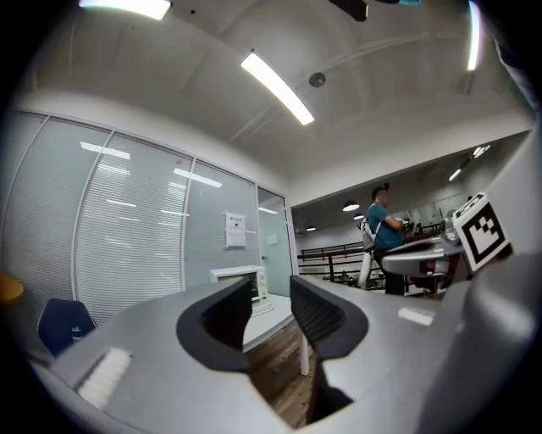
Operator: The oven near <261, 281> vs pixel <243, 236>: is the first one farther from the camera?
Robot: no
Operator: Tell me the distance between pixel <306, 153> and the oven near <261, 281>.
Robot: 2.94 metres
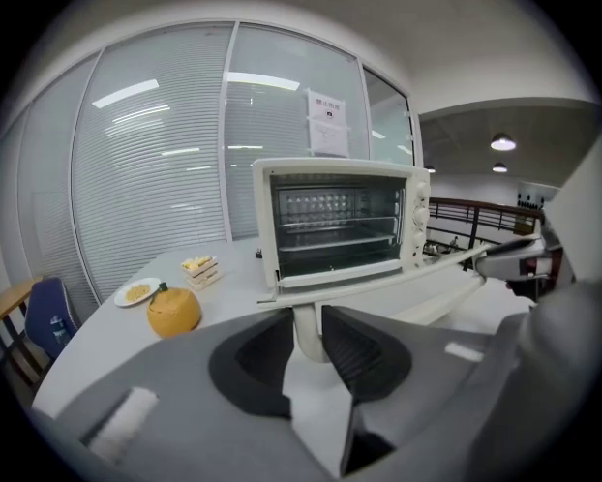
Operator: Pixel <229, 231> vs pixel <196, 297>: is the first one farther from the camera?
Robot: yes
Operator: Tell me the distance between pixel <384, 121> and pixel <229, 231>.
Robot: 1.74 metres
